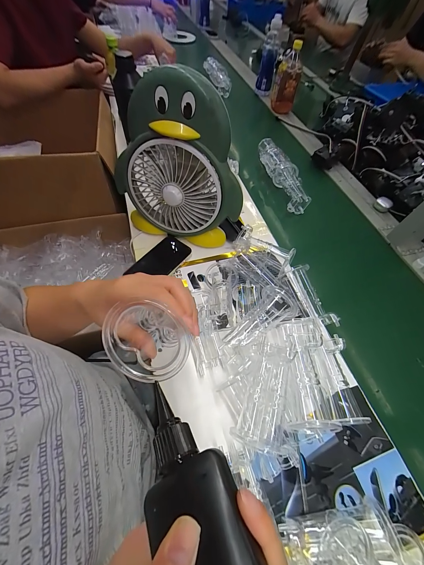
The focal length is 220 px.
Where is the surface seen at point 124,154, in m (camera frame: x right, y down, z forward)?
(-0.164, -0.242, 0.421)

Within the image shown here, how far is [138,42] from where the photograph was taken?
3.466 ft

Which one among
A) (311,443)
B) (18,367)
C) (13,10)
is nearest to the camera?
(18,367)

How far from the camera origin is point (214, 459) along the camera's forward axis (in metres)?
0.13

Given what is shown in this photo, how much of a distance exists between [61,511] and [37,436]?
6.2 cm

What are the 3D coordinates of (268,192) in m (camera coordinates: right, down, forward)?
(0.180, -0.290, 0.720)

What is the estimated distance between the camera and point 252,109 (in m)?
1.06

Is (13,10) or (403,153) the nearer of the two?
(403,153)

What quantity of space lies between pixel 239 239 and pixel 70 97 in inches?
33.82

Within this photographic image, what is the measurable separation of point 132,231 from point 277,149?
1.639ft

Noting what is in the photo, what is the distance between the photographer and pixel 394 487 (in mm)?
328

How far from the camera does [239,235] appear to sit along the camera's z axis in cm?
50.8

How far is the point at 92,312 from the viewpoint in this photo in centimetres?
23.7

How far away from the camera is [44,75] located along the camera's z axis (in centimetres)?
76.7

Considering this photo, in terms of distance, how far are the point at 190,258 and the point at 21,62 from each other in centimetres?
90.6

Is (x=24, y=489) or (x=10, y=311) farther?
(x=10, y=311)

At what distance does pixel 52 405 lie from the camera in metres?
0.21

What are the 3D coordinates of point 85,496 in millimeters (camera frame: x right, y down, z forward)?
(-115, 195, 203)

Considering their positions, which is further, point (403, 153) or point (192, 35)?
point (192, 35)

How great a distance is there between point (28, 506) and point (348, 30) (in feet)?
7.54

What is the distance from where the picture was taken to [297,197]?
593 millimetres

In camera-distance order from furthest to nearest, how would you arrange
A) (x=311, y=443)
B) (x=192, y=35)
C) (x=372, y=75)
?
(x=192, y=35) → (x=372, y=75) → (x=311, y=443)

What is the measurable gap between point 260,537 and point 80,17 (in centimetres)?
161.8
